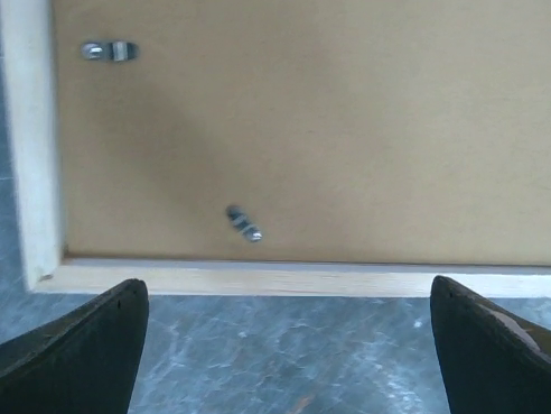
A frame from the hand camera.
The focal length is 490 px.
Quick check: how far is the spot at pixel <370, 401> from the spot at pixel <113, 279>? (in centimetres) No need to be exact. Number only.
18
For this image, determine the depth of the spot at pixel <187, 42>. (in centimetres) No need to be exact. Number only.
22
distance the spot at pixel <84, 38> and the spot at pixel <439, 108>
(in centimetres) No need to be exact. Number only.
17
